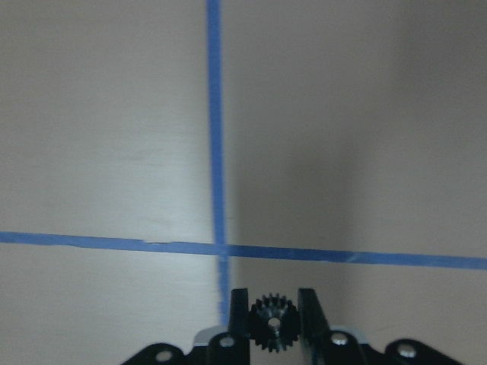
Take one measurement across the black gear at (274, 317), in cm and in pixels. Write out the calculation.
True span ≈ 2.0 cm
Edge pixels: (274, 296), (274, 348)
Apparent span = 348 - 296 = 52 px
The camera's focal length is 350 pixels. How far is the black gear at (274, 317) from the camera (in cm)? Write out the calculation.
Distance = focal length * true span / apparent span = 350 * 2.0 / 52 = 13.5 cm
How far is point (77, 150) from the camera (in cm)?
28.6
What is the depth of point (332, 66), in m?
0.246
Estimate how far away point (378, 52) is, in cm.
24.0
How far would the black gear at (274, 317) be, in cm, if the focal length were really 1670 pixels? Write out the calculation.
Distance = focal length * true span / apparent span = 1670 * 2.0 / 52 = 64.2 cm
